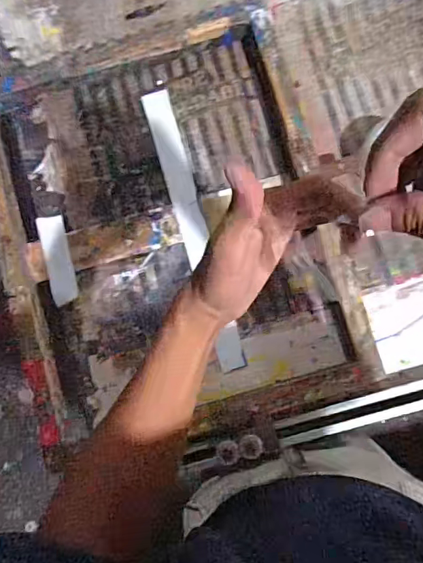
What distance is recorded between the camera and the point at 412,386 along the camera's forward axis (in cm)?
63.6

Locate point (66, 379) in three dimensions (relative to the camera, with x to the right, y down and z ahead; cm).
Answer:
(-20.3, 13.8, 65.3)

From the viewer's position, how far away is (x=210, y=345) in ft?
1.23

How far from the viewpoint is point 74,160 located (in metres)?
0.70

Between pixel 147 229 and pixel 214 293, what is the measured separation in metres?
0.36

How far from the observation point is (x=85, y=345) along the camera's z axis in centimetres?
66.5

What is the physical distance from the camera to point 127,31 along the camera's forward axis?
28.12 inches

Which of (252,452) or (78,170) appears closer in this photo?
(252,452)

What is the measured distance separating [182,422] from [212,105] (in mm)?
506

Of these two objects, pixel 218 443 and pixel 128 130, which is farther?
pixel 128 130

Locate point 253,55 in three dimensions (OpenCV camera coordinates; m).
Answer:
(0.062, -0.336, 0.710)

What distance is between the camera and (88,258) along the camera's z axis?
0.68 m

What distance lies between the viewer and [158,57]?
0.69m

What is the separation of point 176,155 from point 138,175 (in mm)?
63

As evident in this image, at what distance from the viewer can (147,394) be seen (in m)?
0.36

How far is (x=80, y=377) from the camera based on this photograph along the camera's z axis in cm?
65.6

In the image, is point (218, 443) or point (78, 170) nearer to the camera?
point (218, 443)

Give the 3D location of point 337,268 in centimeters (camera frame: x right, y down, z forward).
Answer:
(16.4, -1.7, 62.5)

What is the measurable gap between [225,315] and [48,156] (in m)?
0.47

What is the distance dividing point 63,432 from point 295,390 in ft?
1.01

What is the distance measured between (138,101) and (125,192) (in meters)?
0.14
